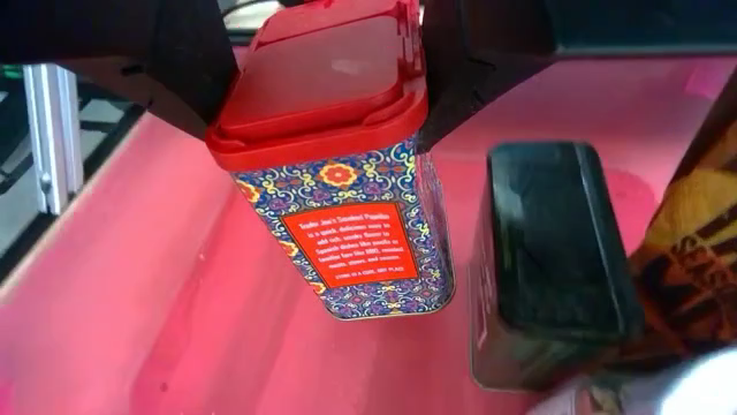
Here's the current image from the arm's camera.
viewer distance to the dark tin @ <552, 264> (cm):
8.9
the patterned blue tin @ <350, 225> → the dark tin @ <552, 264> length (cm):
4.9
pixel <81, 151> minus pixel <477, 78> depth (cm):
19.6
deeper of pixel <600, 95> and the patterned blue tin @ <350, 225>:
pixel <600, 95>
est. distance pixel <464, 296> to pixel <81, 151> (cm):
27.3
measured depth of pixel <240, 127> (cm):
7.6
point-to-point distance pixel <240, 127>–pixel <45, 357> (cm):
13.4
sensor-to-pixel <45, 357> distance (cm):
13.8
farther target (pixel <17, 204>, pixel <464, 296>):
pixel <17, 204>
